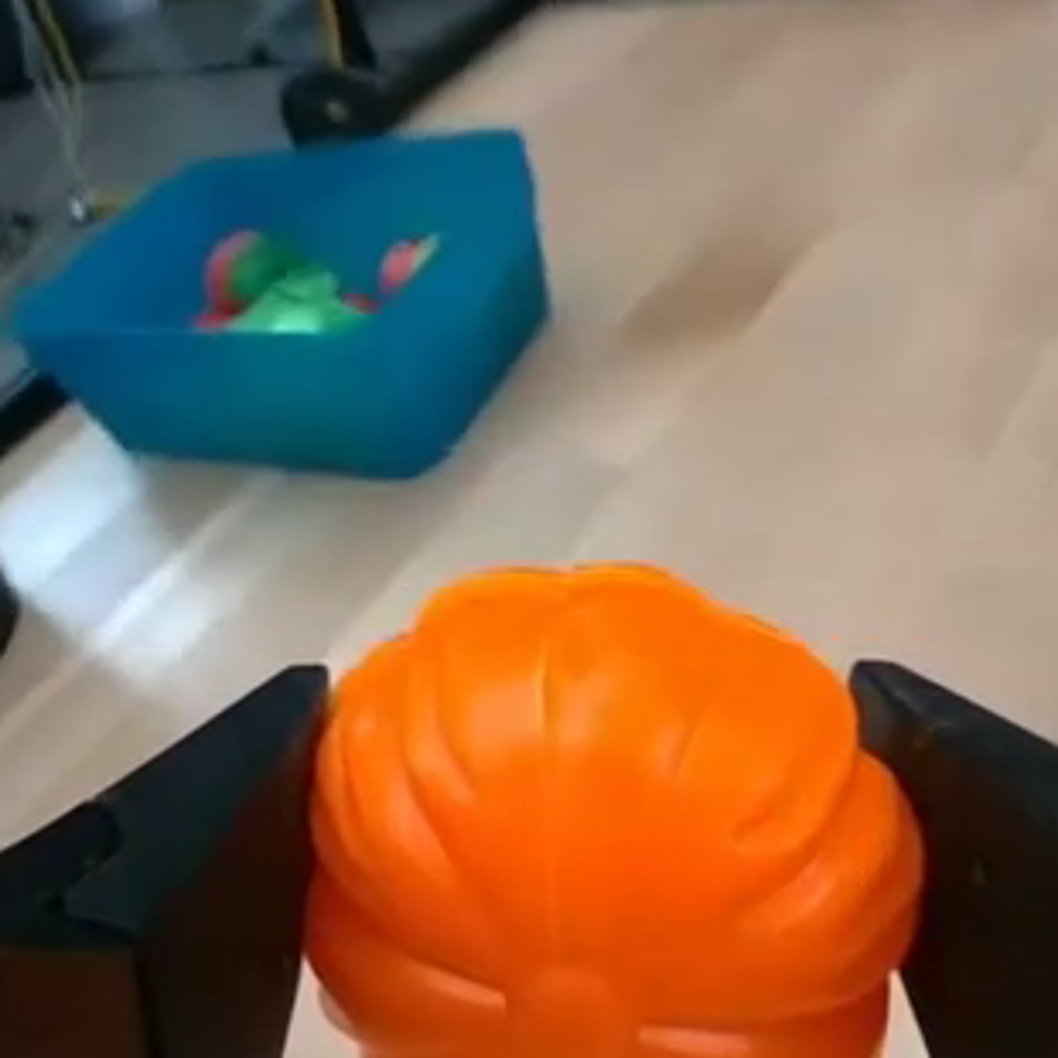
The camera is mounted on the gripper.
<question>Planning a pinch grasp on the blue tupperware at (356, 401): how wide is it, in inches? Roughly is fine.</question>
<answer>8 in</answer>
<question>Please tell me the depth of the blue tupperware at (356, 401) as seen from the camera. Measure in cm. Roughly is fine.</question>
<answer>35 cm</answer>
